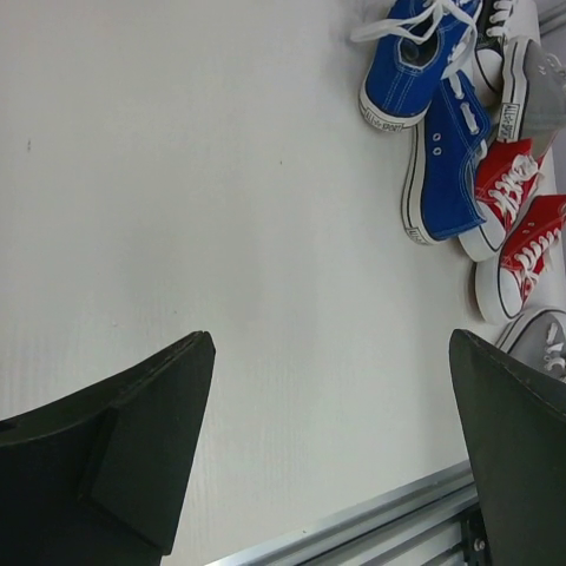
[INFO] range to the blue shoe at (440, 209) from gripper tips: 13.4 inches
